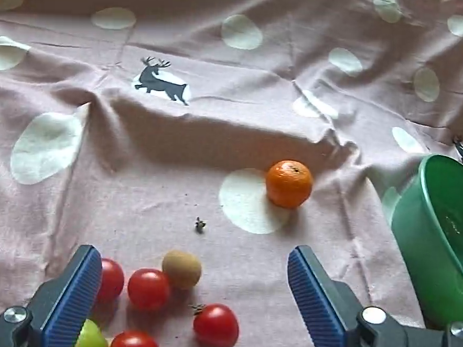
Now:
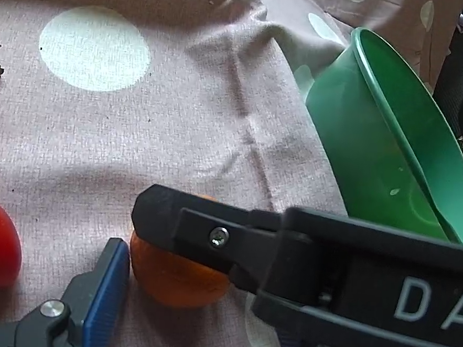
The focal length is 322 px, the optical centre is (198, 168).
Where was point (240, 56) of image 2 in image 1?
[347, 197]
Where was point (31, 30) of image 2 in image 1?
[212, 192]
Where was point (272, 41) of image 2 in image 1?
[366, 179]
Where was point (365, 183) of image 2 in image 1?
[428, 275]
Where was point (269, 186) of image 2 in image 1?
[368, 284]
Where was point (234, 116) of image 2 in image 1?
[345, 240]
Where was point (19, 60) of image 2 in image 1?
[210, 215]
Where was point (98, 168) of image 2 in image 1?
[270, 283]
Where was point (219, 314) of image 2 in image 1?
out of view
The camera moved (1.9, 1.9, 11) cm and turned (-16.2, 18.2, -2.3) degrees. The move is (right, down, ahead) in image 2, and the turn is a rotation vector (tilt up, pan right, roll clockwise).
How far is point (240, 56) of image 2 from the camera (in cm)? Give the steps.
Match in image 1: (347, 197)
Lens distortion: too large to triangulate
Depth: about 19.8 cm
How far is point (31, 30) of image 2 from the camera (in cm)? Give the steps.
Match in image 1: (212, 192)
Lens distortion: too large to triangulate
Depth: about 14.9 cm
